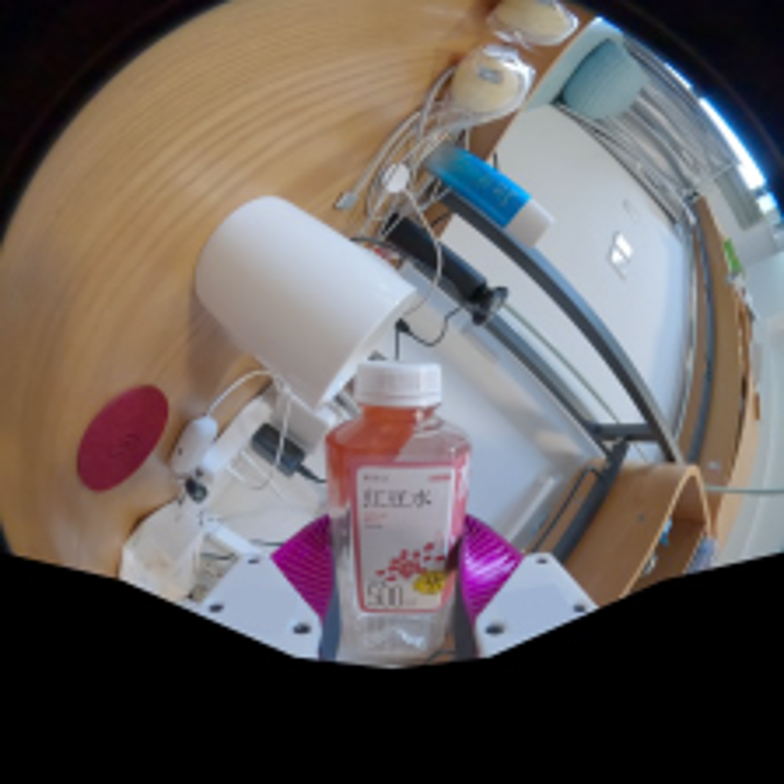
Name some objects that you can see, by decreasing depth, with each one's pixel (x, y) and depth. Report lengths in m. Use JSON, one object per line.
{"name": "black power adapter", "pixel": [267, 439], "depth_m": 0.332}
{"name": "black cylindrical object", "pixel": [467, 285], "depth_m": 0.293}
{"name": "white cable", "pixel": [379, 211], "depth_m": 0.248}
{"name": "blue and white tube", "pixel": [498, 197], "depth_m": 0.208}
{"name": "white cylinder", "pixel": [309, 302], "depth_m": 0.106}

